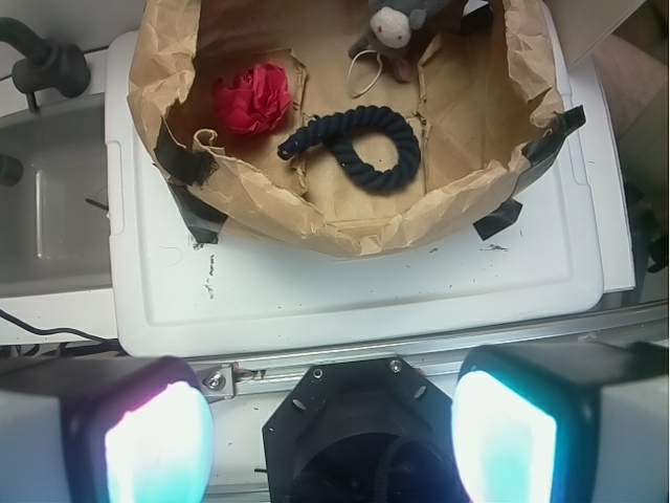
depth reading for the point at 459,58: 28 cm.
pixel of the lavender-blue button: Lavender-blue button not visible.
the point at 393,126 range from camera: 28 cm.
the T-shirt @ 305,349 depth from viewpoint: No T-shirt visible.
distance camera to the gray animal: 24 cm.
